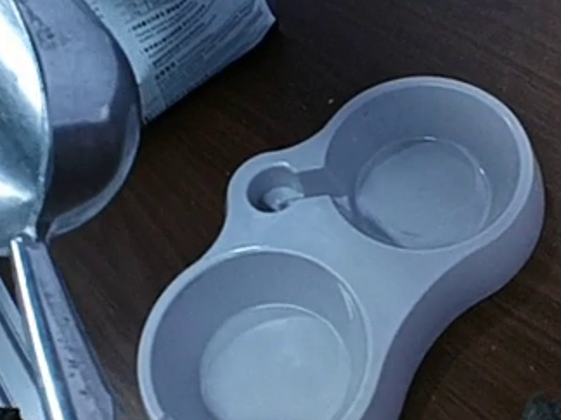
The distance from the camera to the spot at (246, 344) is 0.365 m.
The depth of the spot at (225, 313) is 0.369 m.
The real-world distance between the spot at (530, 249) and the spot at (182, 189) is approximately 0.252 m.
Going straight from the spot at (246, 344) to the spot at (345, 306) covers 0.074 m.
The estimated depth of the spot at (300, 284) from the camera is 0.352 m.
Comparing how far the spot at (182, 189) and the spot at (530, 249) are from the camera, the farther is the spot at (182, 189).
